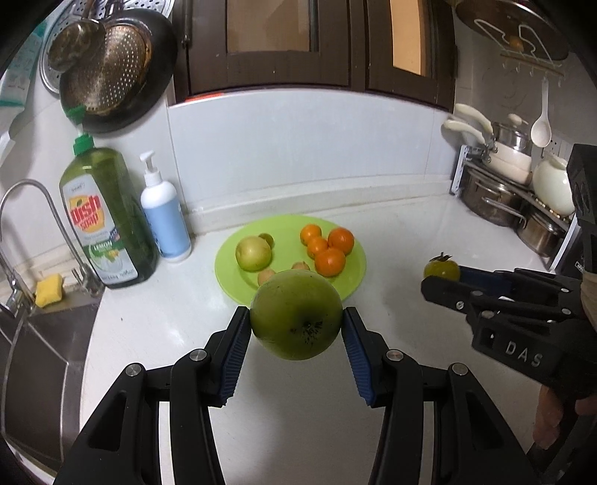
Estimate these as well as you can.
I'd like to know which is nearer the camera: the white pump bottle located at (166, 220) or the point at (150, 328). Reply in plain English.
I'd say the point at (150, 328).

whats closer to the camera the big green apple located at (297, 315) or the yellow-green apple located at (253, 253)
Reply in plain English.
The big green apple.

Would the green plate located at (228, 261) be more than 30 inches from the camera in this shot?
no

how far away is the point at (400, 181) from the camera in this shot
Answer in inches. Reply in plain English.
20.1 inches.

